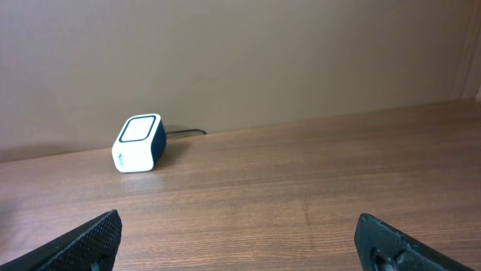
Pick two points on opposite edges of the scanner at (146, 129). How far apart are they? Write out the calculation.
Physical size ~ 10.9 cm
Endpoints: (137, 115), (162, 153)
Size in pixels = sqrt((162 - 137)**2 + (153 - 115)**2) = 45 px
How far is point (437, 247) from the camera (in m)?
0.268
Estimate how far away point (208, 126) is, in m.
0.642
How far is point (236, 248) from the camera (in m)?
0.308
